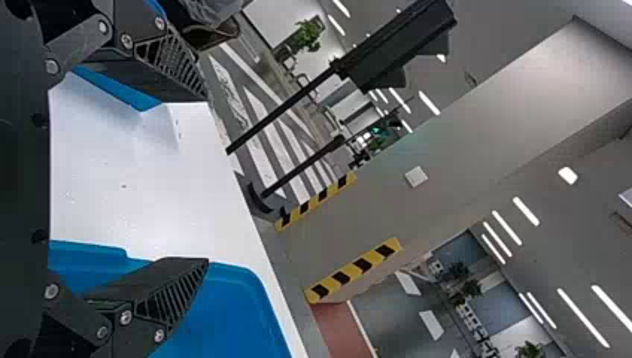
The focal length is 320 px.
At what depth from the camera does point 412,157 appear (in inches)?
94.84

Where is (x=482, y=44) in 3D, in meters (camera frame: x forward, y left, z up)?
(3.568, -1.789, 1.484)

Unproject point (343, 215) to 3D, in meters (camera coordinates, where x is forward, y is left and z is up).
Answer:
(2.488, -0.173, -0.291)

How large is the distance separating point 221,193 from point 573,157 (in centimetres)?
281.1

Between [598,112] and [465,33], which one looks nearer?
[598,112]

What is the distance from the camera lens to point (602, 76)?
2035 mm

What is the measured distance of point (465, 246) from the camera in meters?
9.247

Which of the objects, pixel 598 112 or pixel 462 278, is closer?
pixel 598 112

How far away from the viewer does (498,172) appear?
2111 millimetres

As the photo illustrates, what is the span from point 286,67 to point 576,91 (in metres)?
6.557

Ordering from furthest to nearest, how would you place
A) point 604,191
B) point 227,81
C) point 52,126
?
point 227,81 → point 604,191 → point 52,126

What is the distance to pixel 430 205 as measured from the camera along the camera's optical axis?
2.235 meters

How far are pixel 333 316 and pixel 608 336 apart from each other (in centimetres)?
659.9

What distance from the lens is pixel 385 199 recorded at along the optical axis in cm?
238.9

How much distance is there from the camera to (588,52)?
6.964ft

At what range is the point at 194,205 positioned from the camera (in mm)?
475

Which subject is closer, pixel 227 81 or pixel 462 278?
pixel 227 81

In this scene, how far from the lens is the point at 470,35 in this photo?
146.20 inches

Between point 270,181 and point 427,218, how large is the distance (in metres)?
1.700

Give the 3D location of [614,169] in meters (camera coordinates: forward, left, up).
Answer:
(2.869, -2.625, 0.074)

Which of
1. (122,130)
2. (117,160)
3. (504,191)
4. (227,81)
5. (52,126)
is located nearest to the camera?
(52,126)

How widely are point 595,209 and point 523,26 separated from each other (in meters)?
2.313

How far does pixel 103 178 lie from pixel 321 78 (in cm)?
182.6
